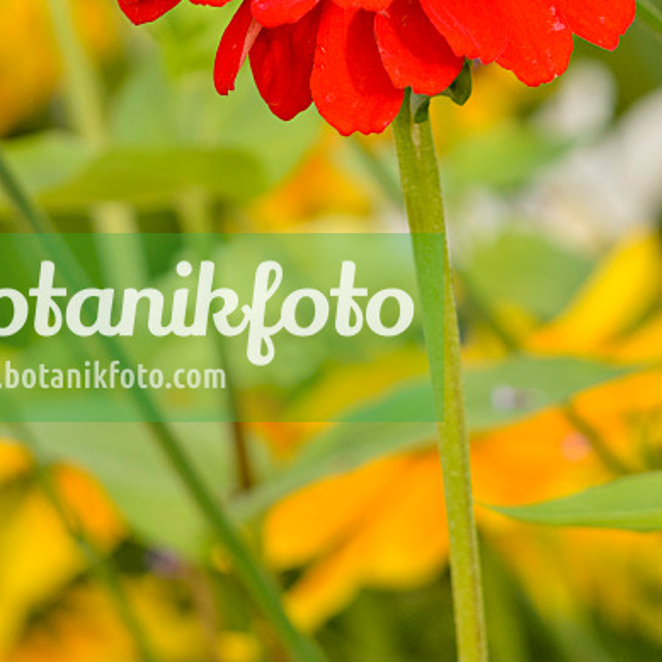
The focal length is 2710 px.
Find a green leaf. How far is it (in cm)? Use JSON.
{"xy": [419, 417], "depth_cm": 44.5}
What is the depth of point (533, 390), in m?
0.42
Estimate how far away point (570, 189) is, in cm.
68.5
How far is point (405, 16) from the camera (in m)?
0.34
